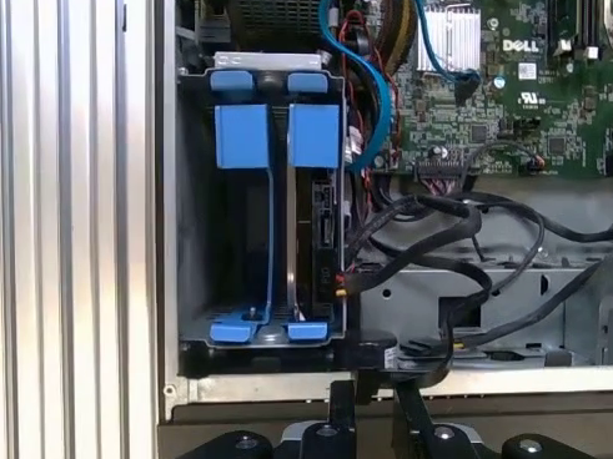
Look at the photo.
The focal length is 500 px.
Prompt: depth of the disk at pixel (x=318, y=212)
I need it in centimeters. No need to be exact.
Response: Depth: 21 cm.

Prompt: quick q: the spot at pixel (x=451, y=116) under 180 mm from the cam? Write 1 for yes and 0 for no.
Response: 0

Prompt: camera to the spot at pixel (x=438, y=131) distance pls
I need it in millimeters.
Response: Estimated at 346 mm.

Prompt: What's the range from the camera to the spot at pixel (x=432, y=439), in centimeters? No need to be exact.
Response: 11 cm.

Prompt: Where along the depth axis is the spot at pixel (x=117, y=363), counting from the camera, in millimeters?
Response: 357 mm.

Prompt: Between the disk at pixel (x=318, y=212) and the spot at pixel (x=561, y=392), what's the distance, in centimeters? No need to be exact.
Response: roughly 13 cm

